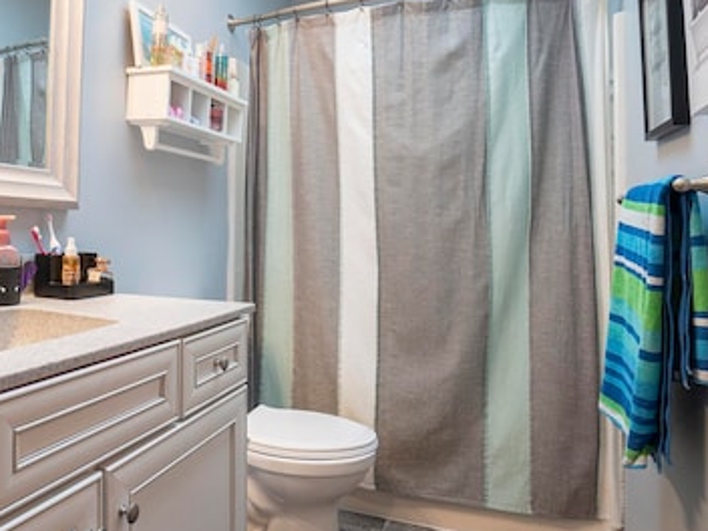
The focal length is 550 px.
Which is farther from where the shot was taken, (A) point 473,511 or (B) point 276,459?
(A) point 473,511

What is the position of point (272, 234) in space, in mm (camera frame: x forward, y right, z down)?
(2251, -350, -134)

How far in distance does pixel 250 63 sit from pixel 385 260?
1021 mm

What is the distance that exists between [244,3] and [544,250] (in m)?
1.63

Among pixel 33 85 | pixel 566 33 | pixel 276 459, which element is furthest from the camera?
pixel 566 33

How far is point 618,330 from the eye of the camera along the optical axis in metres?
1.53

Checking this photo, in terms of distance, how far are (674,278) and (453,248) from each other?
2.83 feet

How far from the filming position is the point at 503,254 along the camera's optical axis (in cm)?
208

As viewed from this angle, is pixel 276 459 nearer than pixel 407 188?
Yes

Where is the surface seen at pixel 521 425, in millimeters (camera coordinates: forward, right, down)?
(2099, 566, 550)

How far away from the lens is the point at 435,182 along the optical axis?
82.4 inches

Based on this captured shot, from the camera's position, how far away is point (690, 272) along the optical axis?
1.25 m

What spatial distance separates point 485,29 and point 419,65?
260 millimetres

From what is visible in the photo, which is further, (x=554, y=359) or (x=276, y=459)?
(x=554, y=359)

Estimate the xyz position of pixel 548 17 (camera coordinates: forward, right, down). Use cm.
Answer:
(202, 67, -89)

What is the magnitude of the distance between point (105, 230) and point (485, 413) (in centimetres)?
147

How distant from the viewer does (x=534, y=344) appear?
6.79 ft

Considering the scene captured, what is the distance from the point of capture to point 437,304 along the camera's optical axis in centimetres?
212

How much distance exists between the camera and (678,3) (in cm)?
131

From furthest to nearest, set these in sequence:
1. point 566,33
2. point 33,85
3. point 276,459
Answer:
point 566,33
point 276,459
point 33,85

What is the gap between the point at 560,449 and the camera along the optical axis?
208 centimetres

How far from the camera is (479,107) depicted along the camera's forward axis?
2.06 metres

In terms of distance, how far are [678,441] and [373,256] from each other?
1069 millimetres
